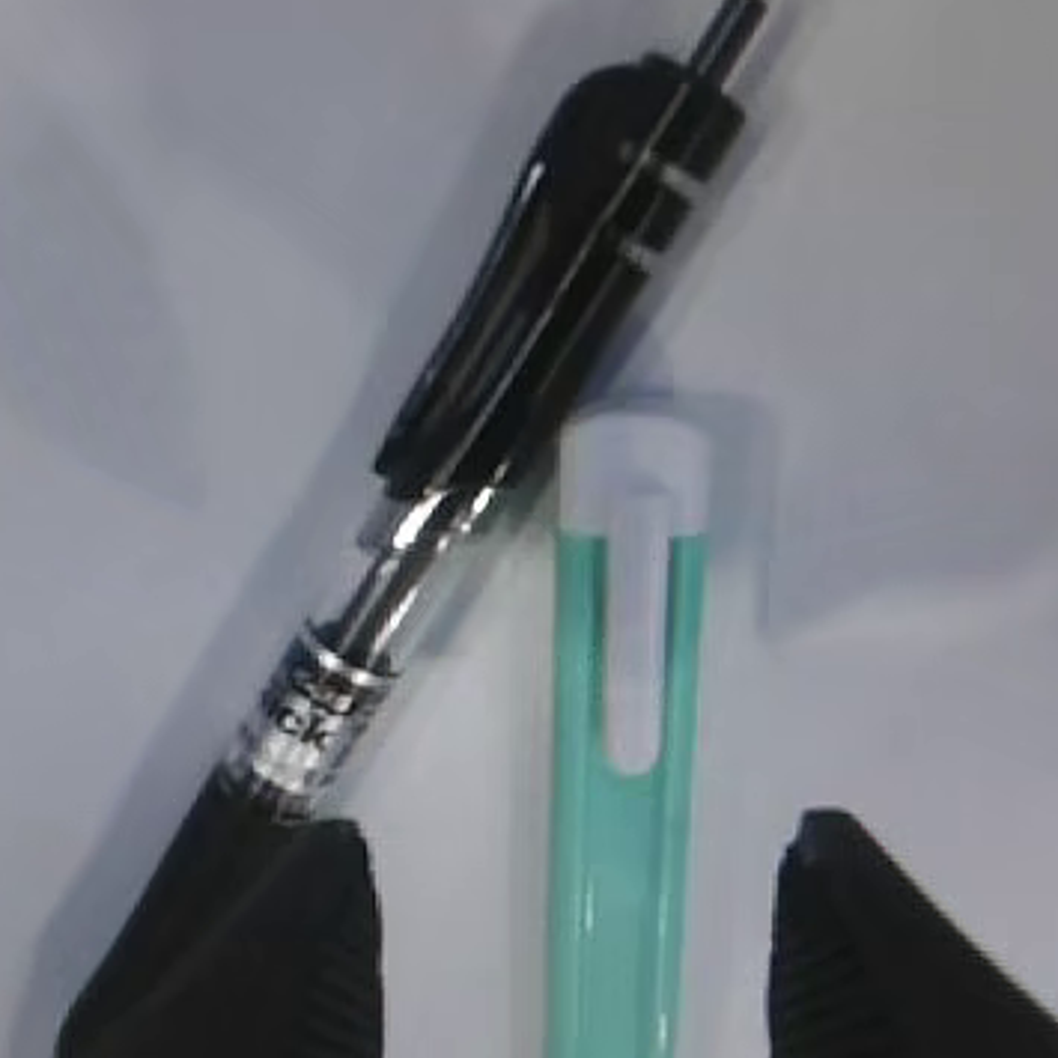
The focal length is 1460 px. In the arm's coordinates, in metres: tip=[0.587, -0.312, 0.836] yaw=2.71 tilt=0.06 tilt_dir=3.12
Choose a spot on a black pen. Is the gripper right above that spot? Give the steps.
Black pen: pixel (633, 144)
Where the gripper would land: (545, 679)
Gap right in the picture ≈ 0.009 m
Gap up in the picture ≈ 0.053 m
Picture right, in the arm's axes = (cos(yaw), sin(yaw)) = (cos(2.71), sin(2.71)) = (-0.908, 0.418)
Picture up, in the arm's axes = (-sin(yaw), cos(yaw)) = (-0.418, -0.908)
Move = gap right · picture right + gap up · picture up = 0.009 · (-0.908, 0.418) + 0.053 · (-0.418, -0.908) = (-0.030, -0.044) m
New position = tip + move = (0.587, -0.312) + (-0.030, -0.044) = (0.557, -0.356) m
Length of the move = √((-0.030)² + (-0.044)²) = 0.053 m
Lined up (within 0.02 m)? 0.053 ≥ 0.02, so no
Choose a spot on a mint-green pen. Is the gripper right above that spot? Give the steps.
Mint-green pen: pixel (633, 466)
Where the gripper would land: (545, 679)
Gap right in the picture ≈ 0.009 m
Gap up in the picture ≈ 0.024 m
Picture right, in the arm's axes = (cos(yaw), sin(yaw)) = (cos(2.71), sin(2.71)) = (-0.908, 0.418)
Picture up, in the arm's axes = (-sin(yaw), cos(yaw)) = (-0.418, -0.908)
Move = gap right · picture right + gap up · picture up = 0.009 · (-0.908, 0.418) + 0.024 · (-0.418, -0.908) = (-0.018, -0.018) m
New position = tip + move = (0.587, -0.312) + (-0.018, -0.018) = (0.569, -0.330) m
Length of the move = √((-0.018)² + (-0.018)²) = 0.025 m
Lined up (within 0.02 m)? 0.025 ≥ 0.02, so no
